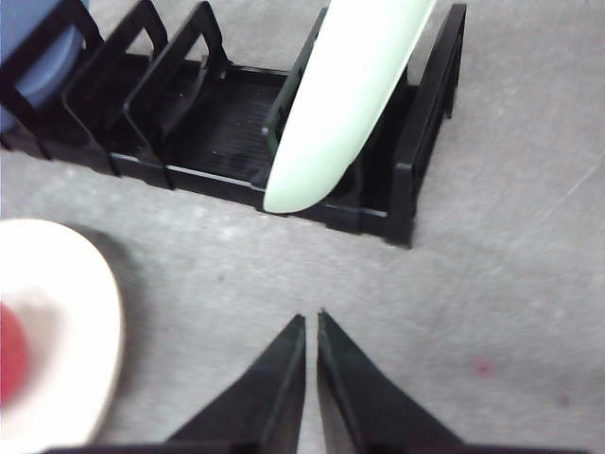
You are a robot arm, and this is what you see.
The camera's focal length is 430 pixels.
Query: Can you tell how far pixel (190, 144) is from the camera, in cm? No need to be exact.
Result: Approximately 33 centimetres.
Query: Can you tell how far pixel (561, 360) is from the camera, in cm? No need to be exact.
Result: Approximately 21 centimetres.
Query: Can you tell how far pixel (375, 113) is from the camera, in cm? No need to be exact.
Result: Approximately 16 centimetres.
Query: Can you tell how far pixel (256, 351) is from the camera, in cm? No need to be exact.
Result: Approximately 24 centimetres.
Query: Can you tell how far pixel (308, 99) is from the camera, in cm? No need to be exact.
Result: Approximately 14 centimetres.
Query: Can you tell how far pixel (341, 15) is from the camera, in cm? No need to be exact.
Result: Approximately 12 centimetres.
